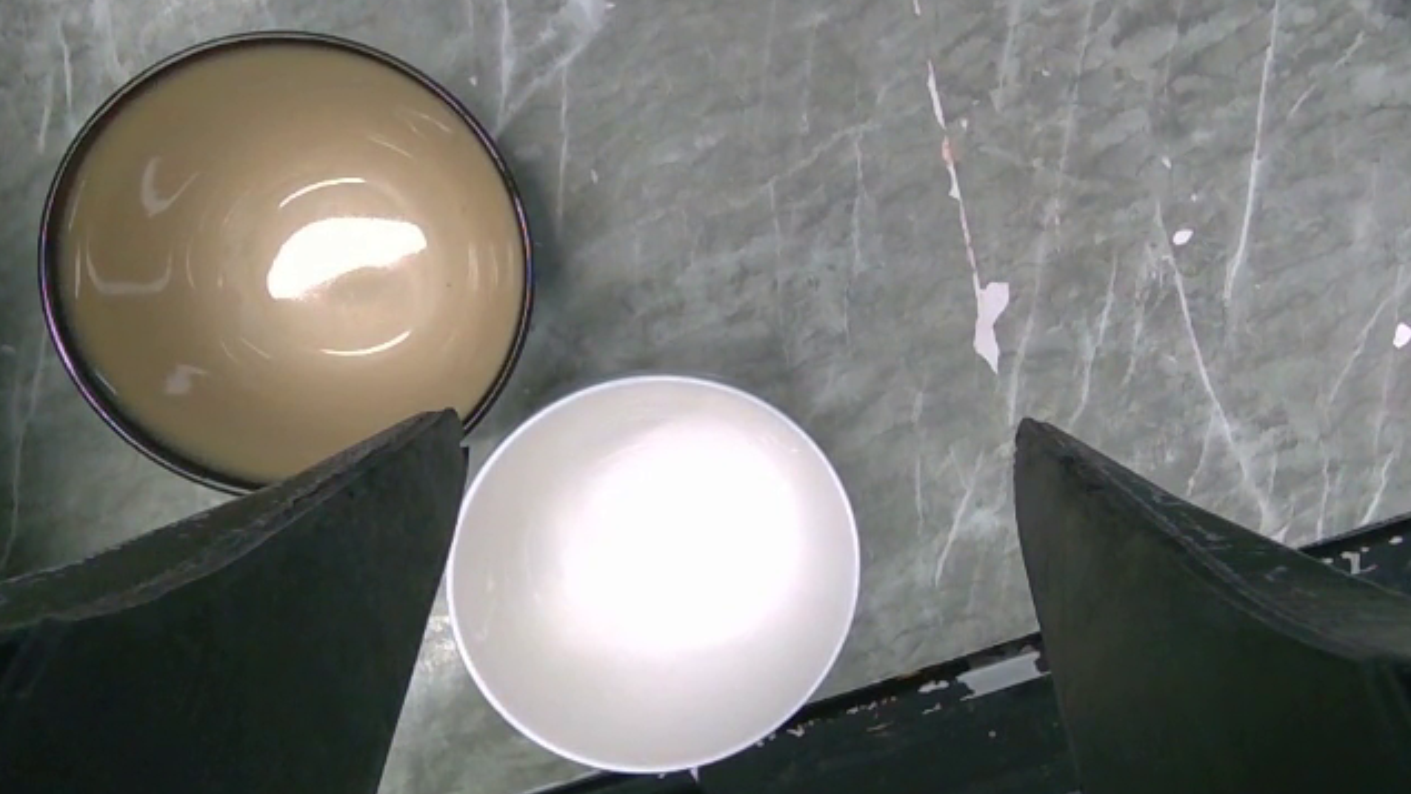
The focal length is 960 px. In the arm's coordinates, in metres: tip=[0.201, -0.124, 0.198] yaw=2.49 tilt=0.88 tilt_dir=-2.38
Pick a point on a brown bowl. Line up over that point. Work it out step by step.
Brown bowl: at (285, 254)
Going straight down, the gripper lands at: (668, 378)
Offset right in the image ≈ -0.116 m
Offset up in the image ≈ 0.035 m
Image right, in the arm's axes = (cos(yaw), sin(yaw)) = (cos(2.49), sin(2.49)) = (-0.795, 0.606)
Image up, in the arm's axes = (-sin(yaw), cos(yaw)) = (-0.606, -0.795)
Move = offset right × image right + offset up × image up = -0.116 × (-0.795, 0.606) + 0.035 × (-0.606, -0.795) = (0.071, -0.098) m
New position = tip + move = (0.201, -0.124) + (0.071, -0.098) = (0.272, -0.222) m
Length of the move = √(0.071² + (-0.098)²) = 0.121 m
Lined up already (within 0.02 m)? 0.121 ≥ 0.02, so no
